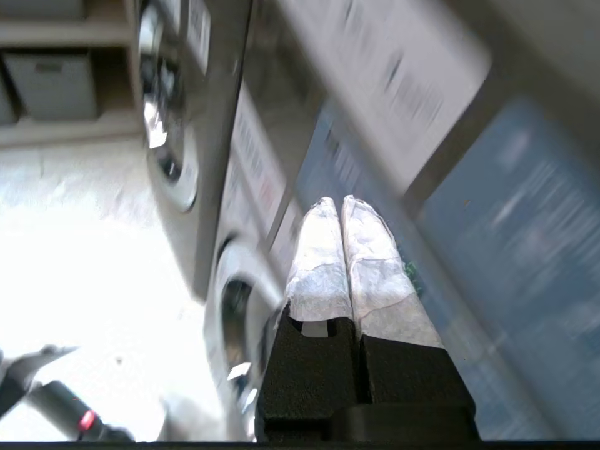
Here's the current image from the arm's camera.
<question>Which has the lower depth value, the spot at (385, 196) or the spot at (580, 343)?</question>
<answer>Going with the spot at (580, 343).</answer>
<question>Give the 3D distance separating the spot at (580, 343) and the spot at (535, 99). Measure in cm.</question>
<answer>That's roughly 11 centimeters.</answer>
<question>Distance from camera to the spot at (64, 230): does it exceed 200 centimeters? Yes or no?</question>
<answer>no</answer>
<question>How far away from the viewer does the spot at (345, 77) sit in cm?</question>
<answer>Its depth is about 28 centimeters.</answer>
